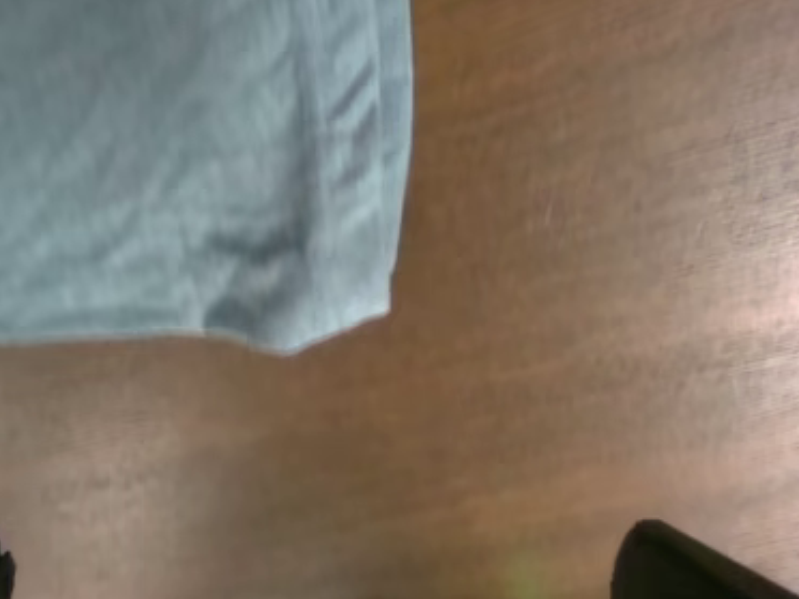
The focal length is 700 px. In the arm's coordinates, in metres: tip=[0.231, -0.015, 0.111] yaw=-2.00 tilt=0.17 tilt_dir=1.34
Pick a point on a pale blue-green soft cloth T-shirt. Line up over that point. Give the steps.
Pale blue-green soft cloth T-shirt: pixel (31, 127)
Spot straight below the gripper: (383, 236)
Offset right in the image ~ -0.106 m
Offset up in the image ~ 0.027 m
Image right, in the arm's axes = (cos(yaw), sin(yaw)) = (cos(-2.00), sin(-2.00)) = (-0.416, -0.909)
Image up, in the arm's axes = (-sin(yaw), cos(yaw)) = (0.909, -0.416)
Move = offset right * image right + offset up * image up = -0.106 * (-0.416, -0.909) + 0.027 * (0.909, -0.416) = (0.069, 0.085) m
Goal = tip + move = (0.231, -0.015) + (0.069, 0.085) = (0.300, 0.070) m
Length of the move = sqrt(0.069**2 + 0.085**2) = 0.109 m
Lined up already (within 0.02 m)? 0.109 >= 0.02, so no
